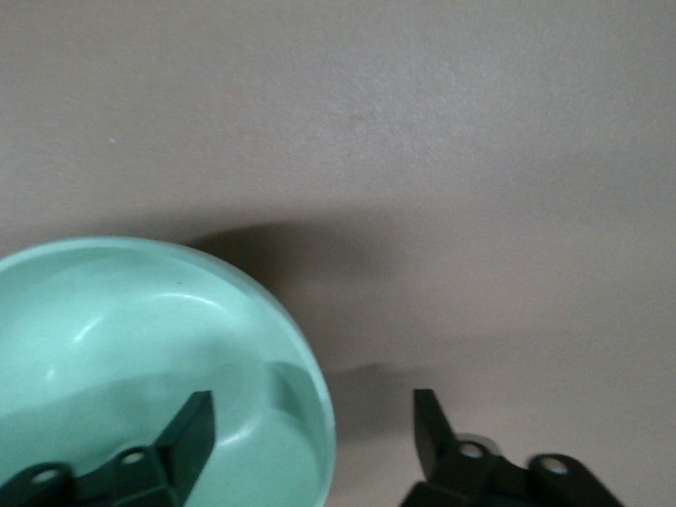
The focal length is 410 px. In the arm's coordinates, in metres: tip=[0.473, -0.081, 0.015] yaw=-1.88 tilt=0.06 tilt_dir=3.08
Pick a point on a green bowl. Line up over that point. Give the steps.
Green bowl: pixel (118, 326)
Where the gripper would land: (313, 403)
Error right in the image: about -0.079 m
Error up in the image: about 0.030 m
Image right, in the arm's axes = (cos(yaw), sin(yaw)) = (cos(-1.88), sin(-1.88)) = (-0.304, -0.953)
Image up, in the arm's axes = (-sin(yaw), cos(yaw)) = (0.953, -0.304)
Move = error right * image right + error up * image up = -0.079 * (-0.304, -0.953) + 0.030 * (0.953, -0.304) = (0.053, 0.066) m
New position = tip + move = (0.473, -0.081) + (0.053, 0.066) = (0.526, -0.015) m
Length of the move = sqrt(0.053^2 + 0.066^2) = 0.085 m
Lined up before the move (within 0.02 m)? 0.085 >= 0.02, so no
